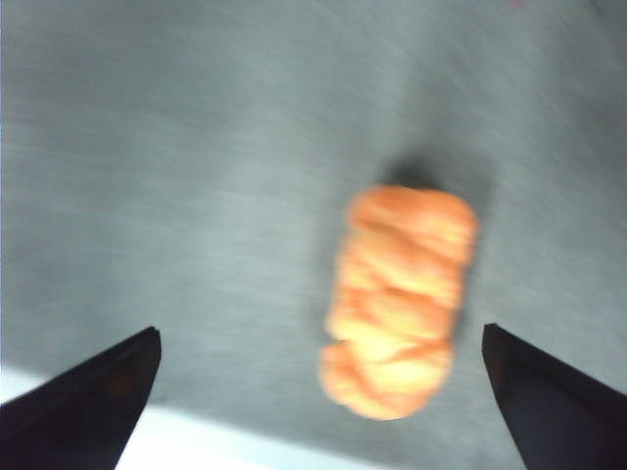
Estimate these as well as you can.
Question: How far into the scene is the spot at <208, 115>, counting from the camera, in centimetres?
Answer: Around 26.2 cm.

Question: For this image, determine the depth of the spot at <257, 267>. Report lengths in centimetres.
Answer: Its depth is about 26.0 cm.

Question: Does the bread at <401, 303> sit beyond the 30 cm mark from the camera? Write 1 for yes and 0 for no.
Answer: 0

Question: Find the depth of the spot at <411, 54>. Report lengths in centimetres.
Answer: Approximately 23.2 cm.

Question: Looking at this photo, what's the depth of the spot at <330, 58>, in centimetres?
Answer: Maybe 24.3 cm.

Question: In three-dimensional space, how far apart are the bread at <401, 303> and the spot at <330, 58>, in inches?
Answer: approx 5.4 in

